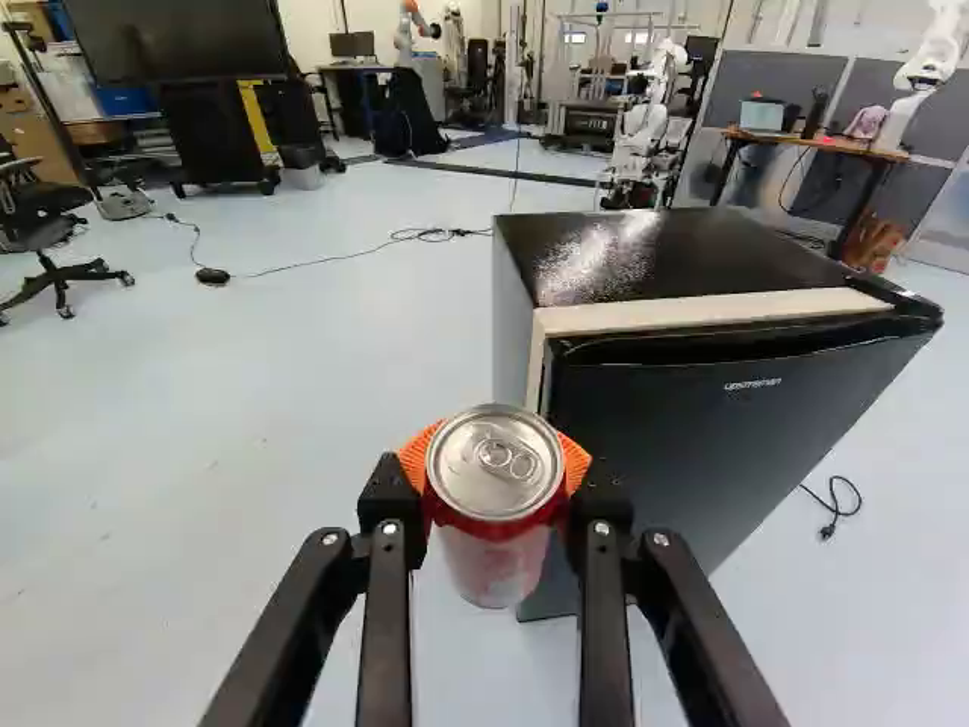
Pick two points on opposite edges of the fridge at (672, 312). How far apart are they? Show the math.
Physical span ~ 57.2 cm
Edge pixels: (565, 213), (824, 453)
Span in the image = sqrt((824 - 565)**2 + (453 - 213)**2) = 353 px
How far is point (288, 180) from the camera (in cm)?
402.9
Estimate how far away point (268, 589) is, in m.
0.91
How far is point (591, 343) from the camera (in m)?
0.37
